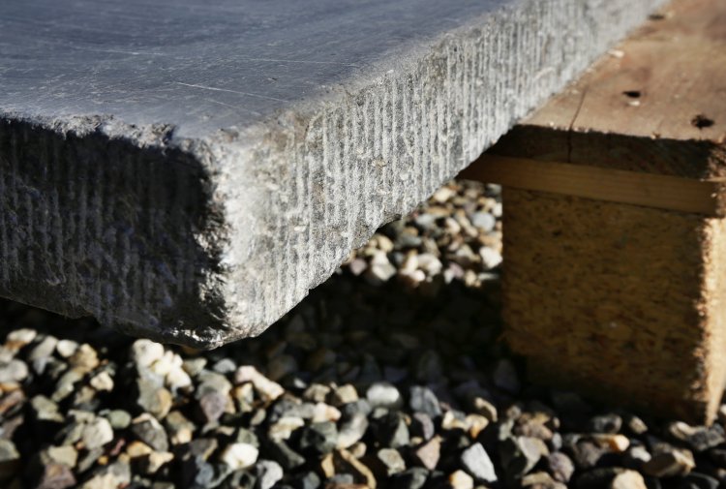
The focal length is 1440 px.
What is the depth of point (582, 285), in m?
0.597
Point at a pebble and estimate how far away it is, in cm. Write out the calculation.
Location: (670, 464)
Opposite edges: (643, 468), (693, 460)
Span in pixels = sqrt((693 - 643)**2 + (468 - 460)**2) = 51 px
True span ~ 2.0 cm
Distance = focal length * true span / span in pixels = 1440 * 2.0 / 51 = 56.5 cm
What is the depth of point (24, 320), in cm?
67.9
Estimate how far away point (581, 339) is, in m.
0.610
